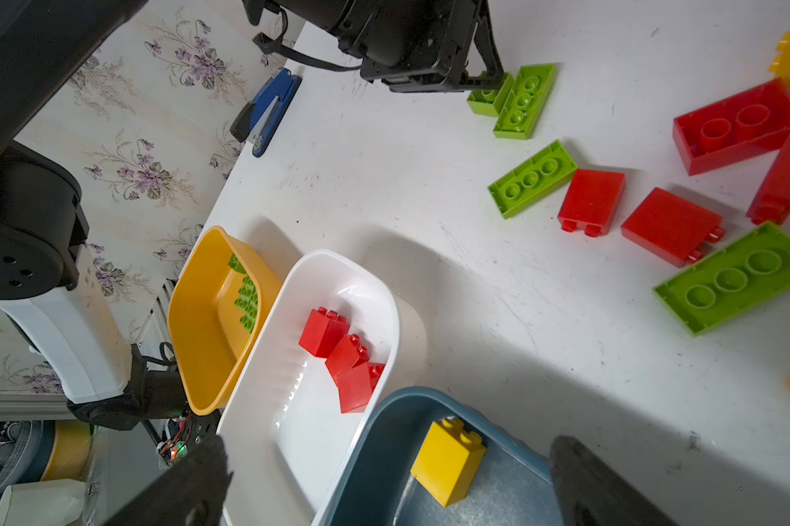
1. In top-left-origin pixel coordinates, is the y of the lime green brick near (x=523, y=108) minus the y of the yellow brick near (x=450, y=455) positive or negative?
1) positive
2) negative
2) negative
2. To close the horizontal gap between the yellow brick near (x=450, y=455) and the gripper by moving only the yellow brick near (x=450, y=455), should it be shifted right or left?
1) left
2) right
1) left
